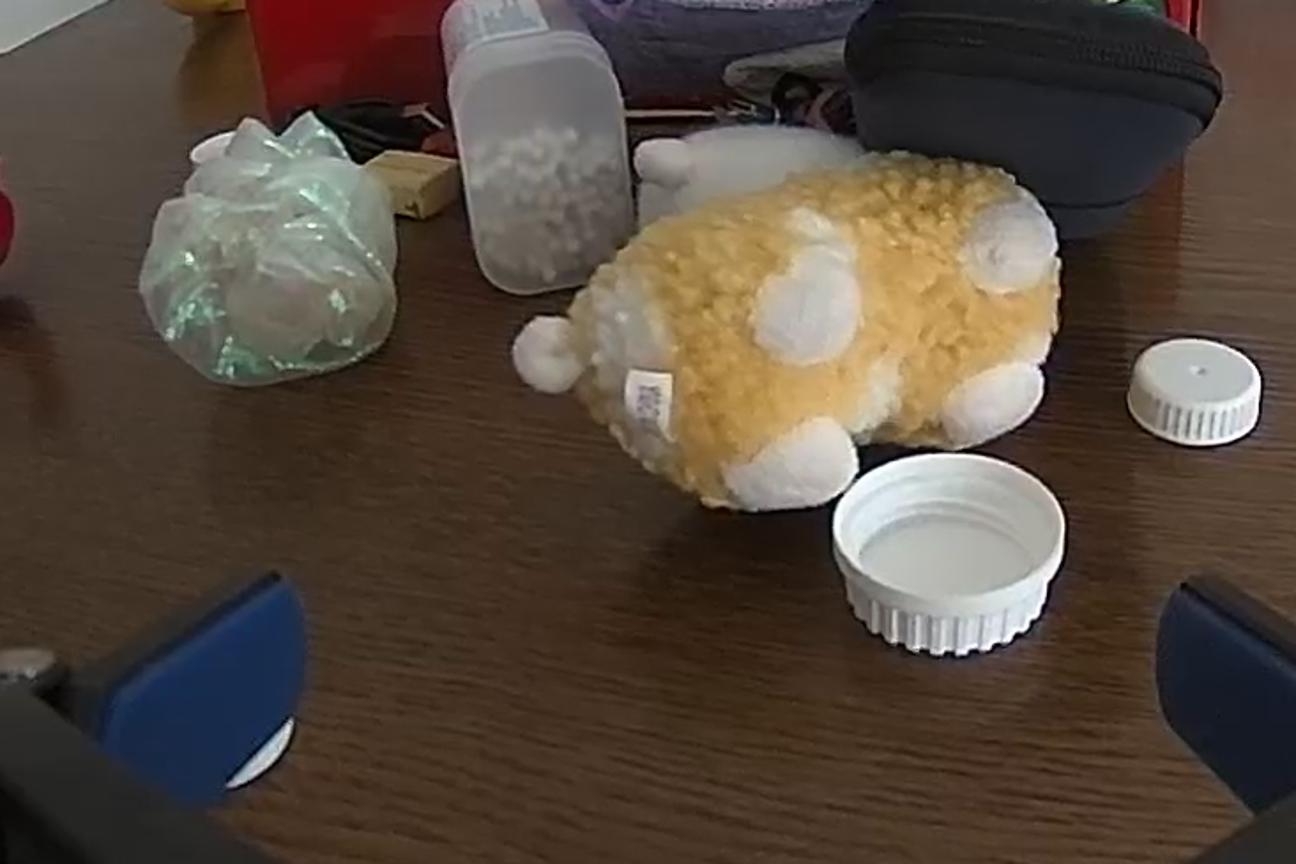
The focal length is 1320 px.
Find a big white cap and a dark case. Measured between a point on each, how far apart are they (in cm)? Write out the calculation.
Big white cap: at (952, 552), depth ≈ 22.4 cm
Dark case: at (1029, 101), depth ≈ 23.7 cm
Difference in the image plane ≈ 8.2 cm
Depth difference = 23.7 - 22.4 = 1.3 cm
Distance = √(difference in the image plane² + depth difference²) = √(8.2² + 1.3²) = 8.3 cm
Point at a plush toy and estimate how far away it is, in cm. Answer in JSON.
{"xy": [821, 333], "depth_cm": 22.3}
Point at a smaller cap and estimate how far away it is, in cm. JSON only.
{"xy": [1192, 387], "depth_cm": 27.1}
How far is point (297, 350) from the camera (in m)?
0.30
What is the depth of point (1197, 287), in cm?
32.7
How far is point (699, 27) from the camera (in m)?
0.33
